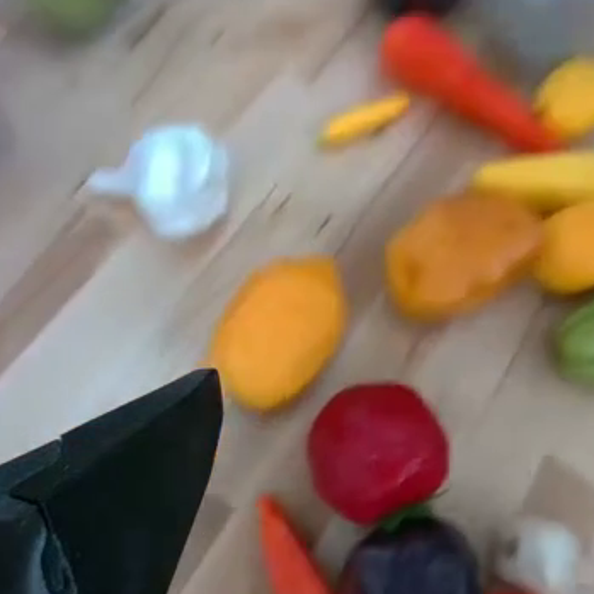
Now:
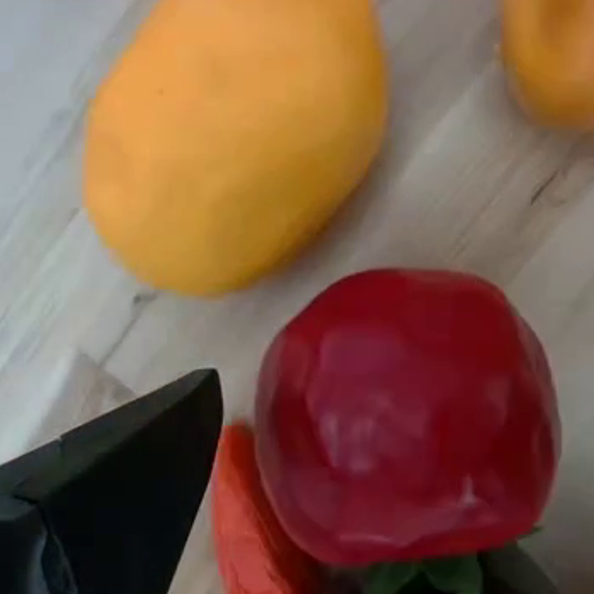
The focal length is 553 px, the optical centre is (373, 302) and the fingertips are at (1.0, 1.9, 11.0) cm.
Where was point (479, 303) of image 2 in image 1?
[402, 391]
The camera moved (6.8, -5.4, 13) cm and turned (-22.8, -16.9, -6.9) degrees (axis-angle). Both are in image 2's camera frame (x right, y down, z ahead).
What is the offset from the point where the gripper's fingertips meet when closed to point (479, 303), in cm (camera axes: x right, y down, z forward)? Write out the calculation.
Same point in image 1: (402, 391)
Lens distortion: small
Corrected for the turn = (402, 391) rotated by (22.8, 16.9, 6.9) degrees = (579, 179)
Parallax in y = 179 − 303 = -124 px
Pixels from centre = 179 − 302 = -123 px
Depth = (focal length × move down − pixels from centre × move ahead) ÷ parallax = (553 × (-5.4) − (-123) × 13) ÷ (-124) = (-2986.2 − (-1599)) ÷ (-124) = -1387.2 ÷ (-124) = 11.2 cm
Right of the camera = (x − centre x) × depth ÷ focal length = (479 − 373) × 11.2 ÷ 553 = 2.1 cm
Down from the camera = (y − centre y) × depth ÷ focal length = (303 − 302) × 11.2 ÷ 553 = 0.0 cm
Offset = (right, down, depth) − fingertips = (2.1, 0.0, 11.2) − (1.0, 1.9, 11.0) = (1.1, -1.9, 0.2) cm
Would closing now pinch that exact spot? maybe
